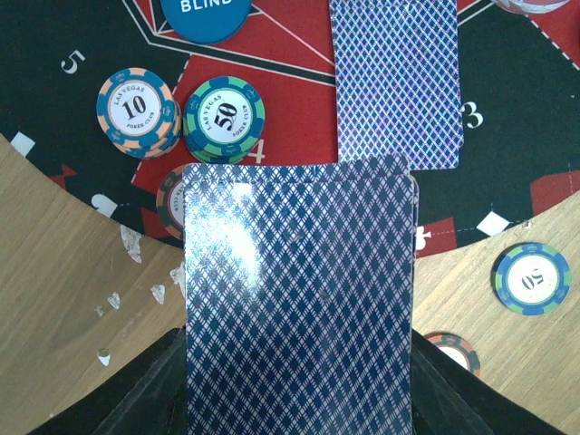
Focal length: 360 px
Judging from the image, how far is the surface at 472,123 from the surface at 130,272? approximately 20.6 centimetres
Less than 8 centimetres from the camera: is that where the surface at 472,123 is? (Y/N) N
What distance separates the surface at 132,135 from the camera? approximately 17.9 centimetres
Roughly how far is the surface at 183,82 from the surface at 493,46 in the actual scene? approximately 16.4 centimetres
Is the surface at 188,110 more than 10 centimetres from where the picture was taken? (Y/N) Y
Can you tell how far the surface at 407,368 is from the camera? approximately 7.7 centimetres
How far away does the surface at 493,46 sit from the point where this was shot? approximately 18.2 centimetres
